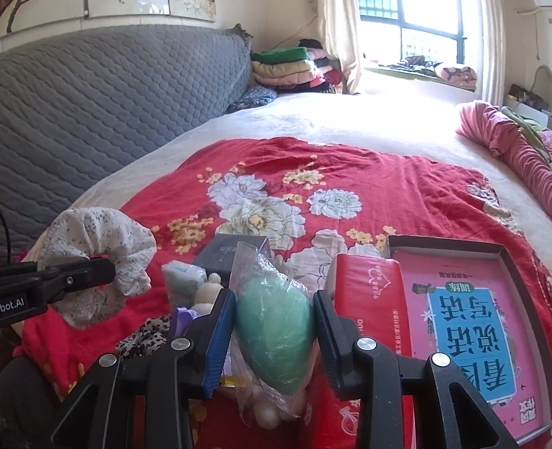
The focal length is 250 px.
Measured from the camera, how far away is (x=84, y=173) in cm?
59.1

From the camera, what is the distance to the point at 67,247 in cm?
12.2

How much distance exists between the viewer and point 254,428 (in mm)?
172

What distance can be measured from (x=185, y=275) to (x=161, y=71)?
1018 mm

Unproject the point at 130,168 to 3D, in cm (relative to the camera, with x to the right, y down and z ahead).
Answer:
(-47.1, -18.6, 70.9)

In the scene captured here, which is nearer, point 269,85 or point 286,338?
point 286,338

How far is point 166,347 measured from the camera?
0.073 m

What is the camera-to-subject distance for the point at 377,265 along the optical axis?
219 millimetres

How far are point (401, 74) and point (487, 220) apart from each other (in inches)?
106.57

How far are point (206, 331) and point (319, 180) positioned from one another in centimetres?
49.4

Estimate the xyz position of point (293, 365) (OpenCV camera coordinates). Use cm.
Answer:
(0.8, 6.0, 9.6)

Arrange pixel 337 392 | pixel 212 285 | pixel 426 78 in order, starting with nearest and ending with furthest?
1. pixel 337 392
2. pixel 212 285
3. pixel 426 78

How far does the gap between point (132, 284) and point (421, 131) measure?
3.520 feet

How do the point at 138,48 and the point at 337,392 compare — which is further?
the point at 138,48

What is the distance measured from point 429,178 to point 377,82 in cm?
244.6

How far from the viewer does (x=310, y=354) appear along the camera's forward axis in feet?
0.327

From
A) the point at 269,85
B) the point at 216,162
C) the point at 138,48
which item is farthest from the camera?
the point at 269,85

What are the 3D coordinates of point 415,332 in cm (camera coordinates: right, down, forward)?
(15.8, 12.1, 23.5)

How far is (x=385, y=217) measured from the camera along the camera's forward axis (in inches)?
16.39

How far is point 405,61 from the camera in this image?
2459mm

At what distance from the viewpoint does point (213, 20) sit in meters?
1.413

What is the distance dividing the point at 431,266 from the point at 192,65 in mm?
1308

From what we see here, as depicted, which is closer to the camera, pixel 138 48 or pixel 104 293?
pixel 104 293
